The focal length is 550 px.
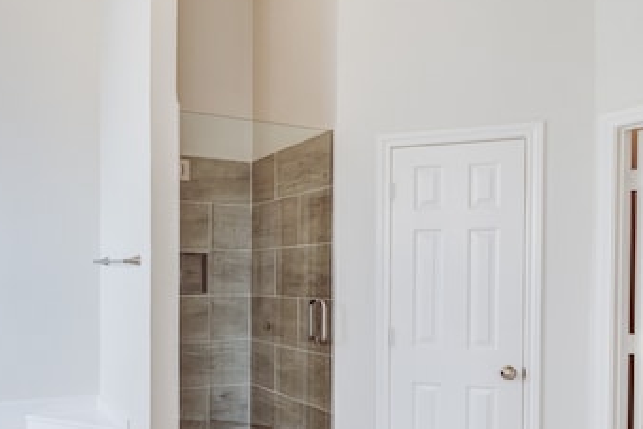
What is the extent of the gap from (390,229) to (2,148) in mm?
2118

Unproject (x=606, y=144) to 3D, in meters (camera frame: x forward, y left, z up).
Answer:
(2.73, -1.19, 0.28)

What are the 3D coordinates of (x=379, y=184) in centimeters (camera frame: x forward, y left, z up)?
(291, -26, 14)

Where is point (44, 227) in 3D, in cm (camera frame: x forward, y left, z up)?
(290, 156, -7)

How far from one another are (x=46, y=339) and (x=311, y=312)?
1.52m

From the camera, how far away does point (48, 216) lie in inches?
115

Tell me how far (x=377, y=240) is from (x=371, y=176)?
1.08ft

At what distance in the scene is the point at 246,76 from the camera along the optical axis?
3941 mm

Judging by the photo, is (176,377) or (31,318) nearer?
(176,377)

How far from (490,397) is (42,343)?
2.37 m

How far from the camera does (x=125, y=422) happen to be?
8.16 feet

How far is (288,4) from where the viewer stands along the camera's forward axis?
364 cm

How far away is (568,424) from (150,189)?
2161 mm

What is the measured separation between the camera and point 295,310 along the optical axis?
127 inches

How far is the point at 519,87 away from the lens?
9.33ft

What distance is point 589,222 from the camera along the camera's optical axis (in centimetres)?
274

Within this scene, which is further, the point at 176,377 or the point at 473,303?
the point at 473,303

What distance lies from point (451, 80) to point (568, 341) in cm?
133

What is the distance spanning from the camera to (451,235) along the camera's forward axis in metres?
2.85

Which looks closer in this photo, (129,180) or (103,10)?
(129,180)

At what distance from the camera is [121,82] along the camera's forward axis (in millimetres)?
2774
